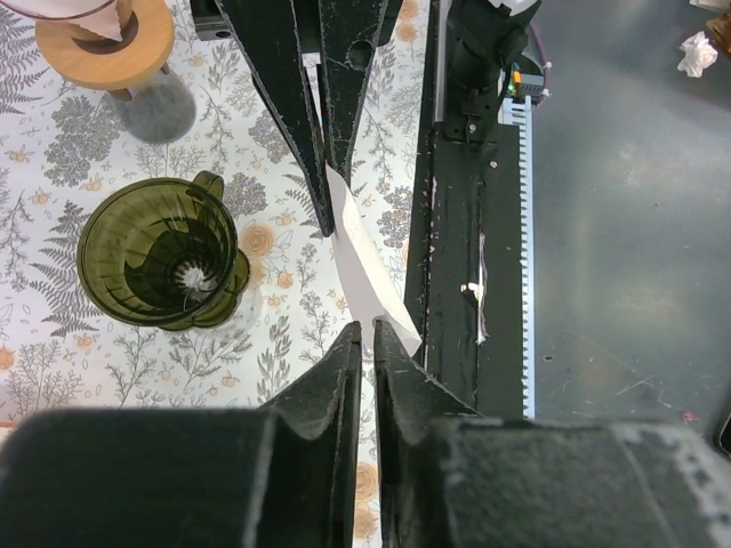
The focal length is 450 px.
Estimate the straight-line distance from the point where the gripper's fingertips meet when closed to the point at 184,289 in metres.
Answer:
0.272

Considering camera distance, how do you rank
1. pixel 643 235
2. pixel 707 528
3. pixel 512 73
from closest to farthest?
pixel 707 528
pixel 643 235
pixel 512 73

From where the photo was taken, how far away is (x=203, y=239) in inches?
13.84

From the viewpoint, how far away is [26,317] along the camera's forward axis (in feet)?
1.583

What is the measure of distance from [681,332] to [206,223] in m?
0.553

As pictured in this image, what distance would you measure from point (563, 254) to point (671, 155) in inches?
8.65

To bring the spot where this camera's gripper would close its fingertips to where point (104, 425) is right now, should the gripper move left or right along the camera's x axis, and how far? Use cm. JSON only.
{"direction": "left", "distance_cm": 1.8}

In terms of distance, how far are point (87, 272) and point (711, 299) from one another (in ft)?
2.187

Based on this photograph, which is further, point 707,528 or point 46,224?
point 46,224

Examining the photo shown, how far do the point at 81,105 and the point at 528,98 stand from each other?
57.1 centimetres

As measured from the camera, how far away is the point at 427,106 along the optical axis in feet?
1.963

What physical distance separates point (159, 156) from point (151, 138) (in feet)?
0.086

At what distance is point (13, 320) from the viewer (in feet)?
1.579

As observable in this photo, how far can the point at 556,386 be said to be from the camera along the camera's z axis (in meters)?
0.512

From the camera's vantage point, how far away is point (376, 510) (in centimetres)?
46.9

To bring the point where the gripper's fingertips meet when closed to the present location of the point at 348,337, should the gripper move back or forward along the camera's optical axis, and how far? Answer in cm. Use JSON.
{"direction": "back", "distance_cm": 2.2}

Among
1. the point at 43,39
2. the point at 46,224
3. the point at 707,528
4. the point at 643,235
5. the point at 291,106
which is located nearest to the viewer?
the point at 707,528

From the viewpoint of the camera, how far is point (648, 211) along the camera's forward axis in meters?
0.575

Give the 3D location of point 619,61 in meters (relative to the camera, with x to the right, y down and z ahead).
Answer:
(0.351, -0.304, 0.628)

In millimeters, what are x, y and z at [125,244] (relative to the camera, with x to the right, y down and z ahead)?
(-183, -22, 328)

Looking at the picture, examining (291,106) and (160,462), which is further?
(291,106)

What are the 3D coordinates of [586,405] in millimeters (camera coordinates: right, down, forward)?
(246, 150, 510)

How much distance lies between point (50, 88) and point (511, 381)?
25.91 inches

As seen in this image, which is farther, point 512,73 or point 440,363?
point 512,73

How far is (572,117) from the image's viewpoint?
0.599m

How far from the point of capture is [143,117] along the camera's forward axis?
1.699ft

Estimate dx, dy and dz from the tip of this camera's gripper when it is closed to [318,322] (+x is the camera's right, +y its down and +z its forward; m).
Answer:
(-0.060, 0.034, 0.360)
